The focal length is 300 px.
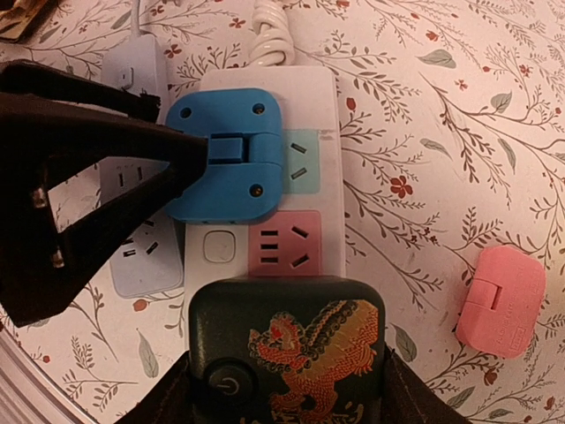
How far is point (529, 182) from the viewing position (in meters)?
0.169

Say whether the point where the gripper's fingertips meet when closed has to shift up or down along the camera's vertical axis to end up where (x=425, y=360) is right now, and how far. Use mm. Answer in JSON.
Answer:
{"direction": "down", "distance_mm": 38}

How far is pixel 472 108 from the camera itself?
7.14 inches

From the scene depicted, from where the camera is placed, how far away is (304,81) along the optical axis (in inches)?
6.09

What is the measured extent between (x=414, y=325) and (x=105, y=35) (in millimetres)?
334

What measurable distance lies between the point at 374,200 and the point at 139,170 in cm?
13.5

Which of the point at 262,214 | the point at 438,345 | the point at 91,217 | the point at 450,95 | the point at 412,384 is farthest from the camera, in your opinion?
the point at 450,95

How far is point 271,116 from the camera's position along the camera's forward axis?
134mm

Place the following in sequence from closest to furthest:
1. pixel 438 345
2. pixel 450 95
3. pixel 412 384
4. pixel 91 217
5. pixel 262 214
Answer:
pixel 412 384 → pixel 91 217 → pixel 262 214 → pixel 438 345 → pixel 450 95

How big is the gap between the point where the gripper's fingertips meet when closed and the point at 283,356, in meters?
0.024

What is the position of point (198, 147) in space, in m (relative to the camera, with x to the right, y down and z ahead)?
(-0.031, -0.022, 0.104)

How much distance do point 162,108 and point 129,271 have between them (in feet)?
0.330

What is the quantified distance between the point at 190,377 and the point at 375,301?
2.23 inches

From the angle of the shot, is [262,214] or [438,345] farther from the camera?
[438,345]

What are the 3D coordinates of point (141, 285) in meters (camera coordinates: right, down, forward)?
(-0.073, 0.039, 0.140)

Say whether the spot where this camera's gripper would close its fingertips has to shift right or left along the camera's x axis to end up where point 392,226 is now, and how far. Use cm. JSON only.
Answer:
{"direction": "right", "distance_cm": 6.2}

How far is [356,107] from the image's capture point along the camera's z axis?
183mm

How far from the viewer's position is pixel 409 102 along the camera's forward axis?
0.183 m

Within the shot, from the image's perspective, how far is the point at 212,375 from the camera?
0.238 feet

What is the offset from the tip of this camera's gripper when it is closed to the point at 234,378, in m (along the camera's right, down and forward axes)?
(-0.015, -0.007, -0.021)

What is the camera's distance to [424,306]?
0.518ft

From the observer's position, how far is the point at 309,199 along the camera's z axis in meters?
0.142

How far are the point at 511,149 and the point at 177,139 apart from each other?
219 mm

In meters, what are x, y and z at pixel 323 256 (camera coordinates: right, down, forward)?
(0.018, 0.022, 0.137)

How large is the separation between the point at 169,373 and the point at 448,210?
0.172 meters

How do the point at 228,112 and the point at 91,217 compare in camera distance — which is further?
the point at 228,112
